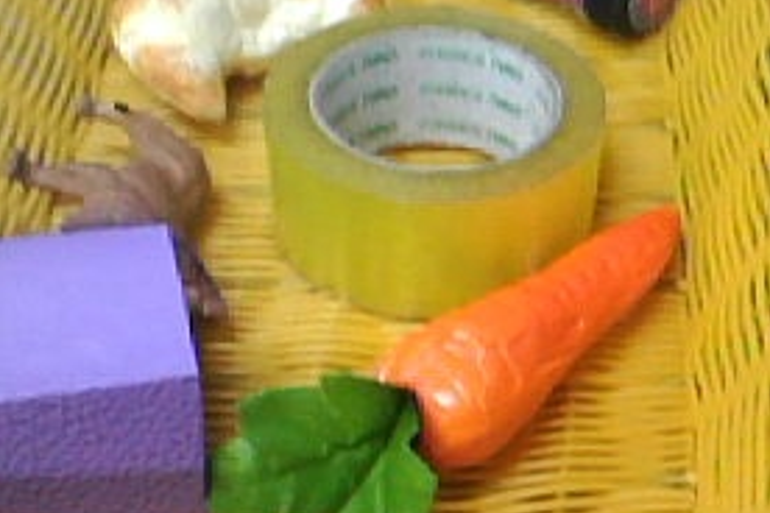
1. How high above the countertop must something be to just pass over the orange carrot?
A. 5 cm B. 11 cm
A
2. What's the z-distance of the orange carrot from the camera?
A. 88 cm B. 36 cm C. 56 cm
B
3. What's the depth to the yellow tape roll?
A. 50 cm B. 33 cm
A
